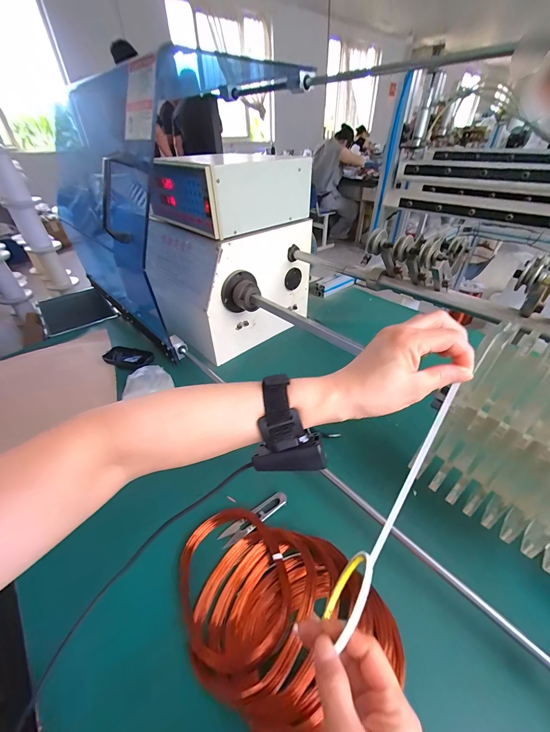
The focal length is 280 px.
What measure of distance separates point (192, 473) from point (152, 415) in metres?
0.238

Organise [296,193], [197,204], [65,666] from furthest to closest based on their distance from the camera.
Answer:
[296,193] → [197,204] → [65,666]

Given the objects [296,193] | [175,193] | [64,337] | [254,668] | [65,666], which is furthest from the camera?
[64,337]

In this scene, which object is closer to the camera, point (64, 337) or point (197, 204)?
point (197, 204)

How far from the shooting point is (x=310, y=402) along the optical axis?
23.6cm

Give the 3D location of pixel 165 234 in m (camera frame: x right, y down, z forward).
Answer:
(-0.252, -0.304, 0.654)

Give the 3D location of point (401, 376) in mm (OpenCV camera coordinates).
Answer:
(99, 8, 222)

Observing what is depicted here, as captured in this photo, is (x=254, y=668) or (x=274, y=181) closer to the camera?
(x=254, y=668)

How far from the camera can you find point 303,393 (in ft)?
0.780

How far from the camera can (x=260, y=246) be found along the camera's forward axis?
57.9cm

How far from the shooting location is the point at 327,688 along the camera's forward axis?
0.179 m

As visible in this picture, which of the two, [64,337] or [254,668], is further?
[64,337]

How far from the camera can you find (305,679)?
257 millimetres

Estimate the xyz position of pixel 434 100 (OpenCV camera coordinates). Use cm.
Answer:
(42.2, -70.7, 75.3)

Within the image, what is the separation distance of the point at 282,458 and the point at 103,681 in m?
0.357

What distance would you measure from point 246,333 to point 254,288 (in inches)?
5.21

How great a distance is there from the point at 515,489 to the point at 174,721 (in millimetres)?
451

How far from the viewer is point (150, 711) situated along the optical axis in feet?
1.061

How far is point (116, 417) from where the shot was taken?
225mm

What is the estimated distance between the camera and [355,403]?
0.765 feet

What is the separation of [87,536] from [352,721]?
1.214ft

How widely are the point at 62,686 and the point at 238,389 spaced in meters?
0.411

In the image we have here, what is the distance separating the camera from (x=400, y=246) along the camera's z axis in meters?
0.414
